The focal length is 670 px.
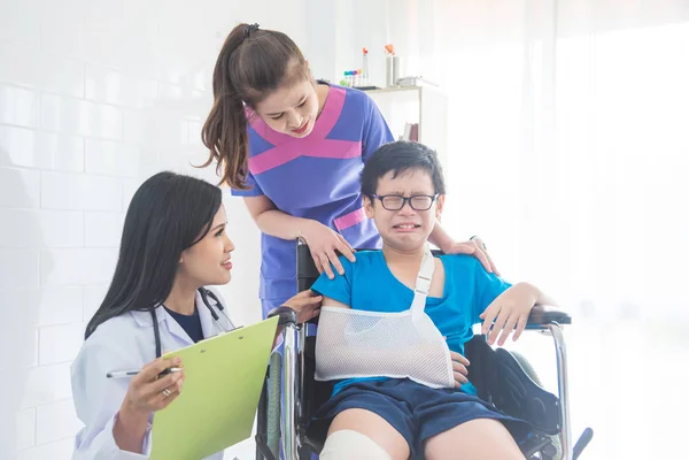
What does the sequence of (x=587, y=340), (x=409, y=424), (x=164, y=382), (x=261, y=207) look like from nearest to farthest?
(x=164, y=382) < (x=409, y=424) < (x=261, y=207) < (x=587, y=340)

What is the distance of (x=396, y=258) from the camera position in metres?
1.70

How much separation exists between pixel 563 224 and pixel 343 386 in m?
1.82

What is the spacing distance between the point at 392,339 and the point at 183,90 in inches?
65.6

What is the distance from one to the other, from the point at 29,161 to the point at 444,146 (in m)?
1.83

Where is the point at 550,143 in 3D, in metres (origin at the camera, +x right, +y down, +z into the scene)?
(0.93, -0.39, 3.02)

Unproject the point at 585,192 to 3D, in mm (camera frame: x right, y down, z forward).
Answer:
(1059, -164, 2939)

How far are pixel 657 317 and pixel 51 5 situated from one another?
258cm

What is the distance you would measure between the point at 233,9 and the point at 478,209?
1.46m

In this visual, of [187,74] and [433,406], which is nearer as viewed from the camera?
[433,406]

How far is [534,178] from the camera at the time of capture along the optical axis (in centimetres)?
306

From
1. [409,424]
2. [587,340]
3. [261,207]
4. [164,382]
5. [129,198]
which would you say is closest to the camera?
[164,382]

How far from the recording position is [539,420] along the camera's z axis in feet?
4.58

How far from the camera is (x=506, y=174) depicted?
3.15m

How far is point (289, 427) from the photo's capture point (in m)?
1.36

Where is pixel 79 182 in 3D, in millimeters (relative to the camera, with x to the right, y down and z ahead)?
(-880, -158, 2219)

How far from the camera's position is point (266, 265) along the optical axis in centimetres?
194

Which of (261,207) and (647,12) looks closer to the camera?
(261,207)

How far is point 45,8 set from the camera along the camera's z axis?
2104 mm

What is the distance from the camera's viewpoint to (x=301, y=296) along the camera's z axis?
1.63m

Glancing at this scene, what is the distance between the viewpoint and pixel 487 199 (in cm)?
318

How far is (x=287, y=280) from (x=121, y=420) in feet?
2.63

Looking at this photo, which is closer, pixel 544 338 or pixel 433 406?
pixel 433 406
